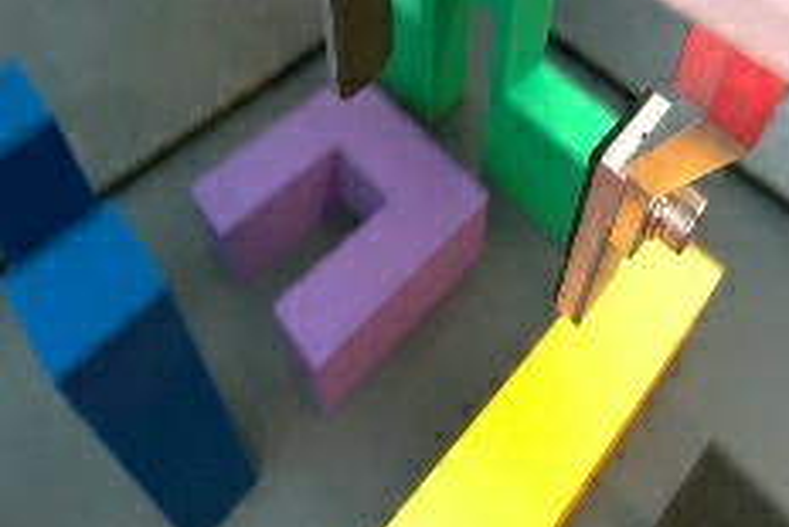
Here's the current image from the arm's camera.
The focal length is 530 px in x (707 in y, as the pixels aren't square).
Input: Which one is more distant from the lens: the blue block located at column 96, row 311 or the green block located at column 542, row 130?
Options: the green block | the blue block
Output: the green block
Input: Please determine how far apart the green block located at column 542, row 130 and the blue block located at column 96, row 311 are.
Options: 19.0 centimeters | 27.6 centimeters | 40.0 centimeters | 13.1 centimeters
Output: 19.0 centimeters
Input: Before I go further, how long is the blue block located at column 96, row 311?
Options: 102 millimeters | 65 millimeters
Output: 102 millimeters
